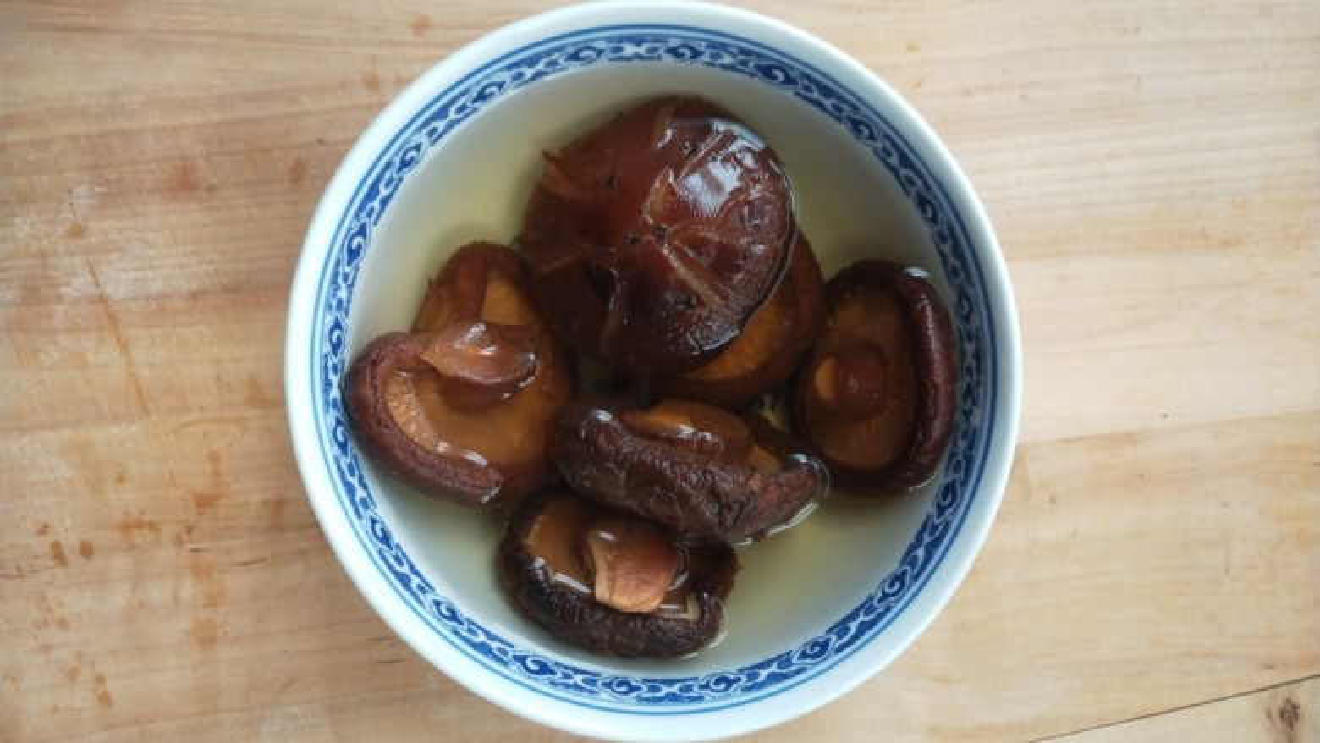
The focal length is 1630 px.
* **the soaked shiitake mushroom at <657, 236> physical width (cm):** 5
